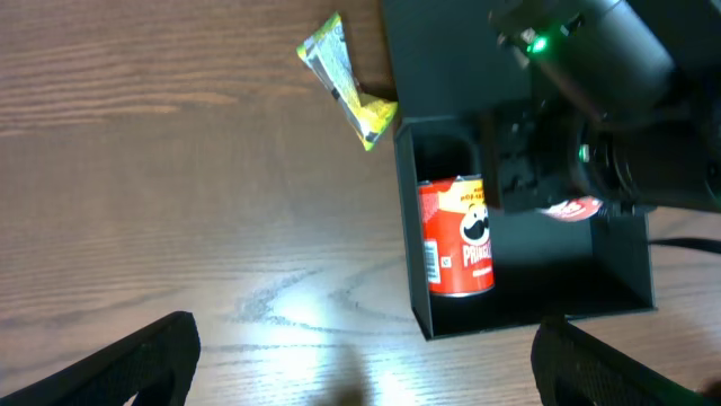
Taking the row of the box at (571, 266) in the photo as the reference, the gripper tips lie below it.
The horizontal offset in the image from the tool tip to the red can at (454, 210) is 7.5 cm right.
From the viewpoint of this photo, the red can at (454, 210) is 30.2 cm away.
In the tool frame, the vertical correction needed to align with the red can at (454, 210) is 6.6 cm down.
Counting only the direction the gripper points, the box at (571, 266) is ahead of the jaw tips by 24.5 cm.
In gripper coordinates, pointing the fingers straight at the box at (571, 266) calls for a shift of 22.0 cm right and 15.6 cm down.
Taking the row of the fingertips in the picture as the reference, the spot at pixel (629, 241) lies above it.
